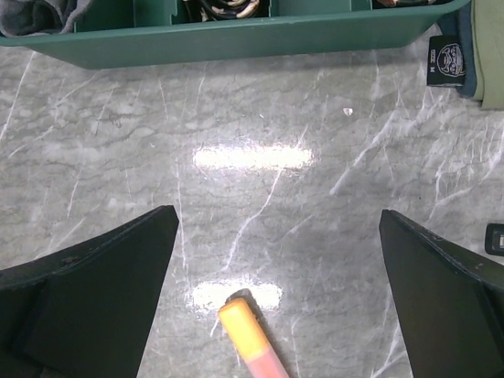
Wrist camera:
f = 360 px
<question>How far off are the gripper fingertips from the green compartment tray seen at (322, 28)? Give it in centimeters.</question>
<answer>About 13.1 cm from the green compartment tray.</answer>
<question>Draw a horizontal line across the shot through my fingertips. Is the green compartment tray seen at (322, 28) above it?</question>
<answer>Yes.</answer>
